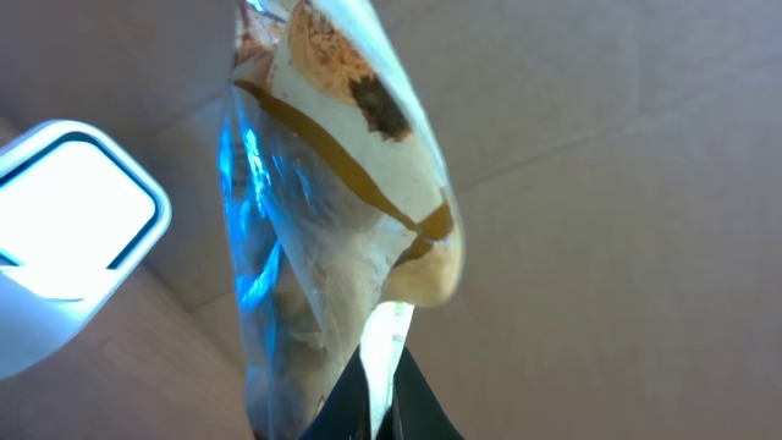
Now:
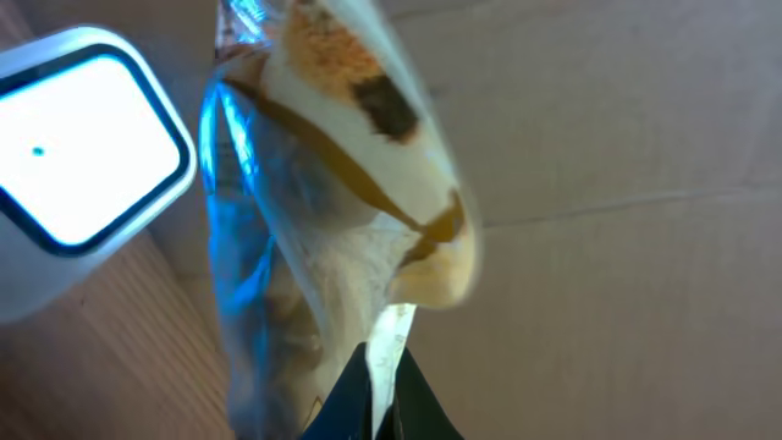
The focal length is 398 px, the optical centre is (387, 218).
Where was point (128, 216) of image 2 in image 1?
[121, 258]
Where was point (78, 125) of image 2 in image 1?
[66, 196]
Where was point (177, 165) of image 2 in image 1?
[154, 212]
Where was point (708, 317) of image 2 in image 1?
[648, 235]
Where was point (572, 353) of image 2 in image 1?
[541, 296]
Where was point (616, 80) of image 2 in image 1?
[495, 53]
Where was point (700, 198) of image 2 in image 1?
[602, 133]
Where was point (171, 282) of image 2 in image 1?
[181, 312]
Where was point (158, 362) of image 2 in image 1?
[182, 380]
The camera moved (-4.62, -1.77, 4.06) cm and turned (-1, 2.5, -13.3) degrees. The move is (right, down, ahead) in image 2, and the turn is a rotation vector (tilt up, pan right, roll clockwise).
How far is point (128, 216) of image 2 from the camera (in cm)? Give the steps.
Match in image 1: (121, 258)
Lens distortion: small
Corrected for the turn = (121, 258) rotated by (1, -2.5, 13.3) degrees = (94, 186)
Shift in x = 94 - 128 = -34 px
Pixels from centre = 94 - 387 = -293 px
Depth = (focal length * move right - pixels from centre * move ahead) / shift = (398 * (-4.62) - (-293) * 4.06) / (-34) = (-1838.76 - (-1189.58)) / (-34) = -649.18 / (-34) = 19.1 cm
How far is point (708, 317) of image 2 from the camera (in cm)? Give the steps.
Match in image 1: (648, 235)
Lens distortion: small
Corrected for the turn = (648, 235) rotated by (1, -2.5, 13.3) degrees = (614, 284)
Shift in x = 614 - 708 = -94 px
Pixels from centre = 614 - 387 = 227 px
Depth = (focal length * move right - pixels from centre * move ahead) / shift = (398 * (-4.62) - 227 * 4.06) / (-94) = (-1838.76 - 921.62) / (-94) = -2760.38 / (-94) = 29.4 cm
